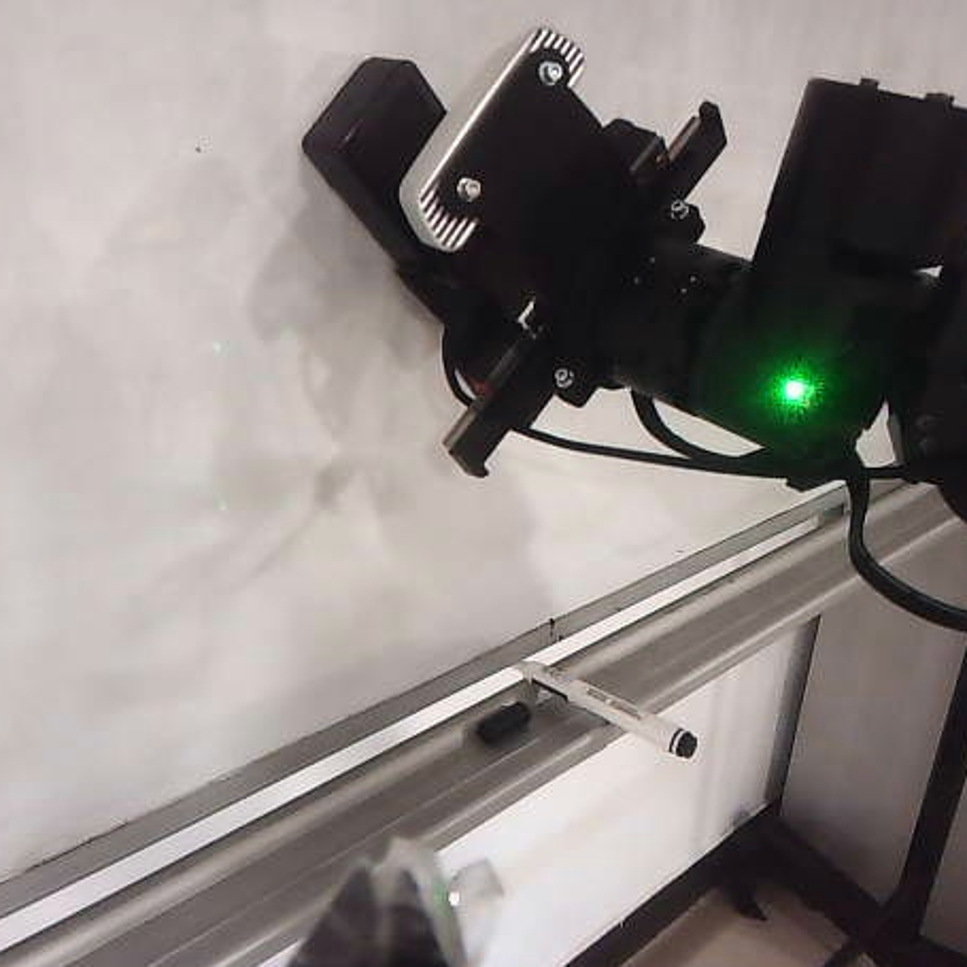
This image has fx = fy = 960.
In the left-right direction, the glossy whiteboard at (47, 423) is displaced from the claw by 14.6 centimetres left.
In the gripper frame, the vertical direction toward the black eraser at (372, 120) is up.
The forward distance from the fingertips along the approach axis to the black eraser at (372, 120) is 32.1 centimetres.
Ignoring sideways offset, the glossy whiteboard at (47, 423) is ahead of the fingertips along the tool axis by 25.8 centimetres.
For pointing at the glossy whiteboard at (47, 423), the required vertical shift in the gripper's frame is down.
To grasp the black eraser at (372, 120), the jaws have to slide left.
